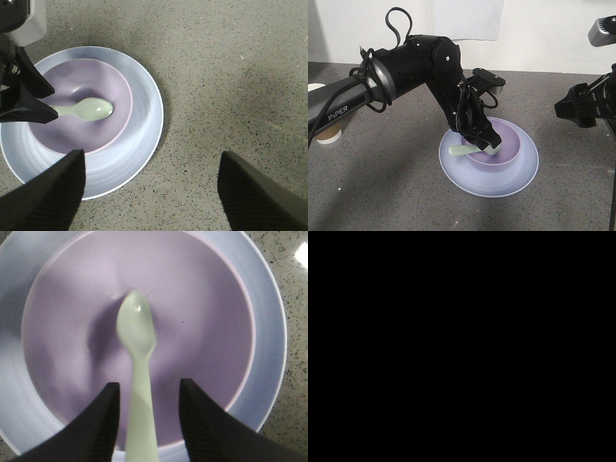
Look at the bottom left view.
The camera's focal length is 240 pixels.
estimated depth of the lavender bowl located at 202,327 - 179 millimetres.
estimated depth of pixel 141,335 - 169 millimetres.
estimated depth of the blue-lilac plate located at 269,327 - 192 millimetres.
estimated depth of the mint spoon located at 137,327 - 170 millimetres.
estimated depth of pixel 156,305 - 176 millimetres.
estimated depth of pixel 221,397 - 156 millimetres.
